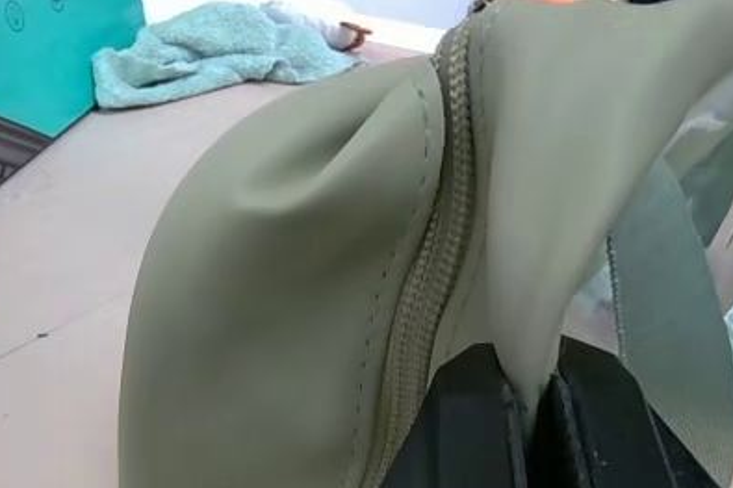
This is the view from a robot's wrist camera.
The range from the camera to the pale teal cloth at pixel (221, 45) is 584 millimetres.
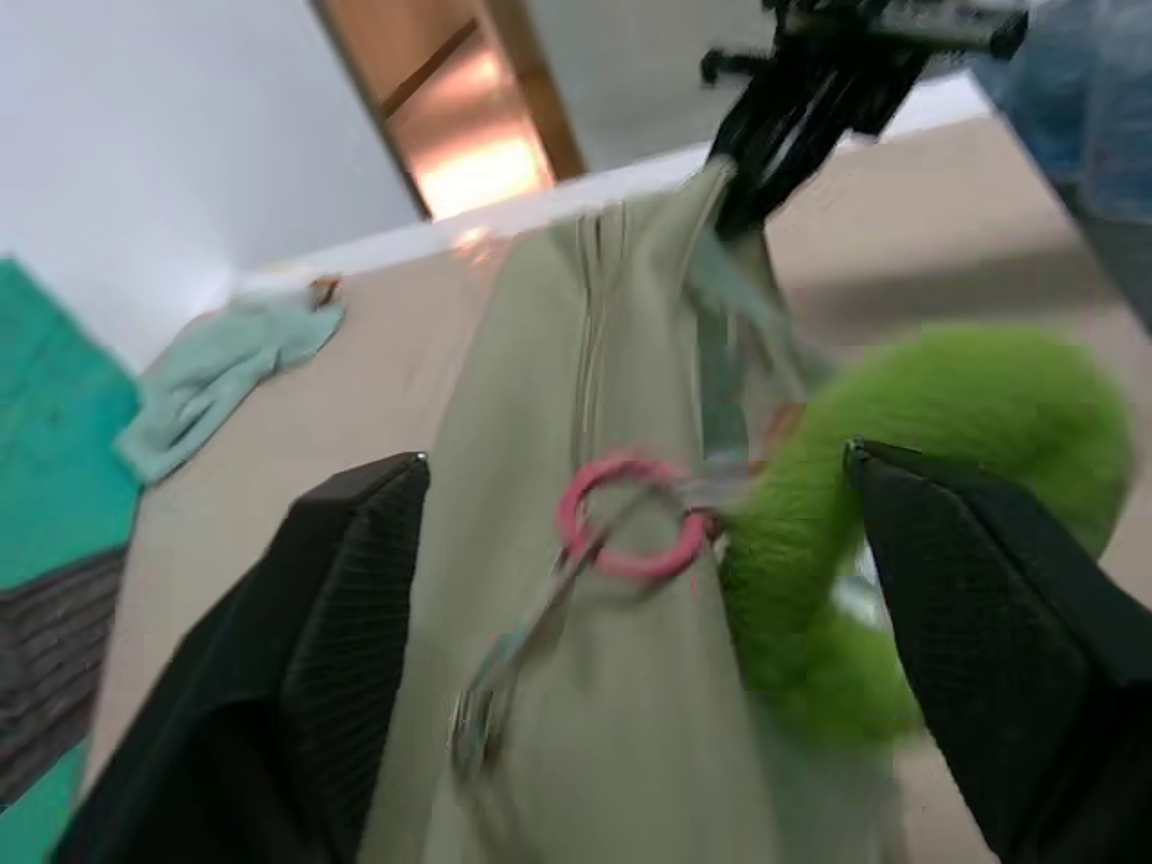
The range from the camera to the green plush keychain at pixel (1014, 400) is 98 millimetres.
